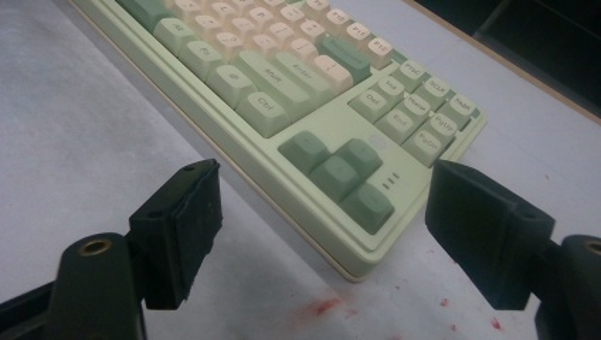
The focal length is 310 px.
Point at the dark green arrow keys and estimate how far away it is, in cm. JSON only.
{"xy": [340, 173], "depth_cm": 13.6}
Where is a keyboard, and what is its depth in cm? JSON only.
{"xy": [355, 240], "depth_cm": 12.8}
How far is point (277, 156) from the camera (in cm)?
14.2
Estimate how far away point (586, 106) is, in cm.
127.5
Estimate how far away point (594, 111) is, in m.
1.264
